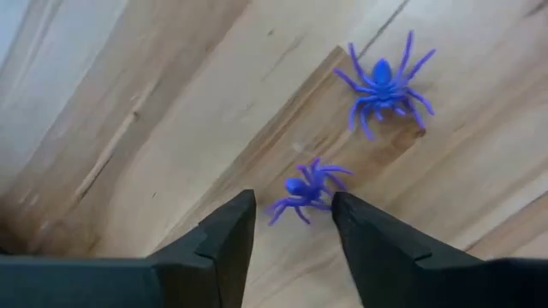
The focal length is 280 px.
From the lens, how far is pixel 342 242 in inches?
3.97

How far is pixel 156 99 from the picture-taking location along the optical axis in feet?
0.337

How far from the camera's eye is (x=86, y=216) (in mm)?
124

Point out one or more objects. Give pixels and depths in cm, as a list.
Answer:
- small purple plastic spider (304, 188): 10.3 cm

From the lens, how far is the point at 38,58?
0.348 feet

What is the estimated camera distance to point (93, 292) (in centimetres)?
3.5

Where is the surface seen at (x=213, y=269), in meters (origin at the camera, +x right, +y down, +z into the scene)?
(-0.012, 0.021, 0.053)

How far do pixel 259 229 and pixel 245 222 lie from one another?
3.3 cm

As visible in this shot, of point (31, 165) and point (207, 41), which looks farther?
point (31, 165)

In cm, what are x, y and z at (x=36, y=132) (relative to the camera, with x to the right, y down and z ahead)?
(-10.1, -1.0, 11.6)

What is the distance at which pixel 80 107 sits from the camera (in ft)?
0.357

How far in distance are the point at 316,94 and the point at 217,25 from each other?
0.040m

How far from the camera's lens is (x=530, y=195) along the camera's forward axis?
0.090 m

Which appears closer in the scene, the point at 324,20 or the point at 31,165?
the point at 324,20

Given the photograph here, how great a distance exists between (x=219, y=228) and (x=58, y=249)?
0.368ft

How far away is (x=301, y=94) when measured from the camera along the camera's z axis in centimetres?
9.3

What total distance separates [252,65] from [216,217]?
5.1cm

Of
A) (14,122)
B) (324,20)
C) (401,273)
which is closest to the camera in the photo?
(401,273)
